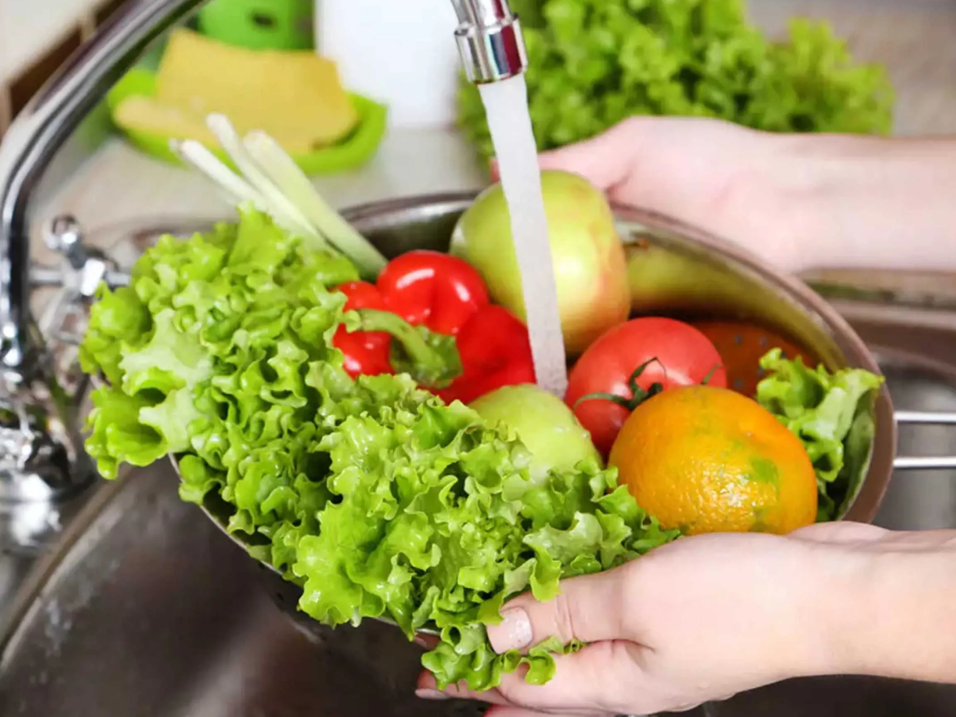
Can you estimate how wide the green apple seen at (570, 255) actually is?
a: 17.4cm
b: 8.0cm
c: 3.7cm
Answer: b
So how far away from us is the red bell pepper seen at (432, 329) in this picture?
a: 74.3cm
b: 105.7cm
Answer: a
What is the true length of the red bell pepper seen at (432, 329), not its size in pixels?
a: 5.8cm
b: 8.8cm
Answer: b
How big is the red tomato seen at (625, 359) along its longest side?
a: 3.7cm
b: 6.1cm
c: 17.2cm
d: 10.3cm
Answer: b
